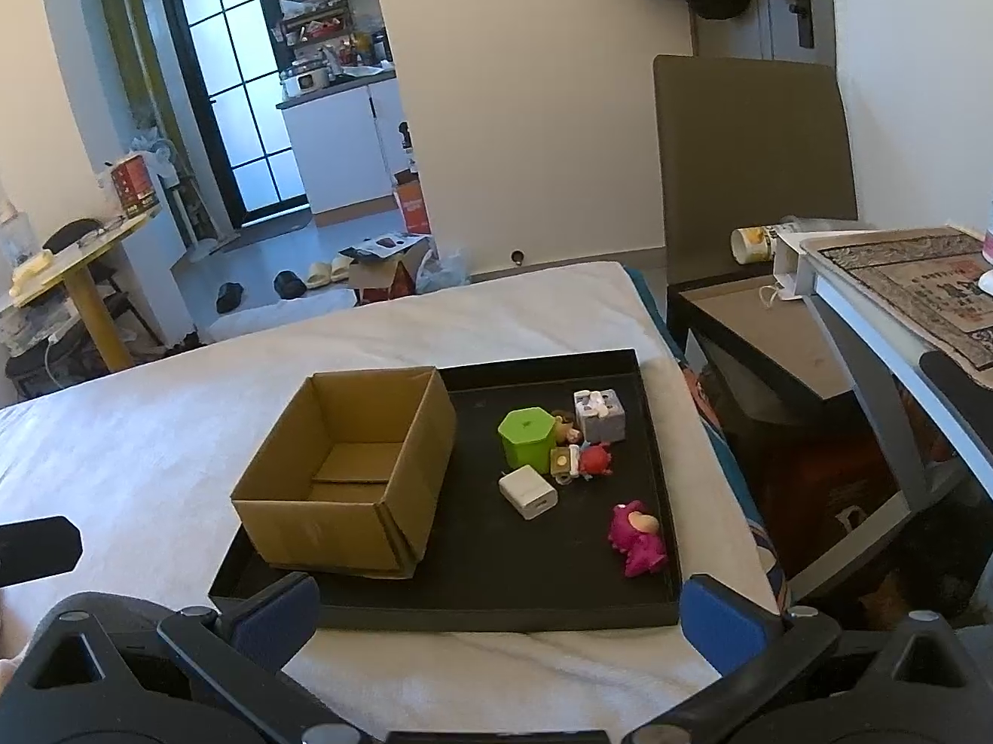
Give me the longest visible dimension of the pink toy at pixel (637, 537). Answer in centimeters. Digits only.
6.0
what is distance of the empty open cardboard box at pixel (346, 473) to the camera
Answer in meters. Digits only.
0.577
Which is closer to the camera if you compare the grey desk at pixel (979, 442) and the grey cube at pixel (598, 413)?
grey desk
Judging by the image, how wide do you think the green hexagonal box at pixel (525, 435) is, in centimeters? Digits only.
5.0
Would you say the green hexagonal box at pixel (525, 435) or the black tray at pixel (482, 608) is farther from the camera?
green hexagonal box
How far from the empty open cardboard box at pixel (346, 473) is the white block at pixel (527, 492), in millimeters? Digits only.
200
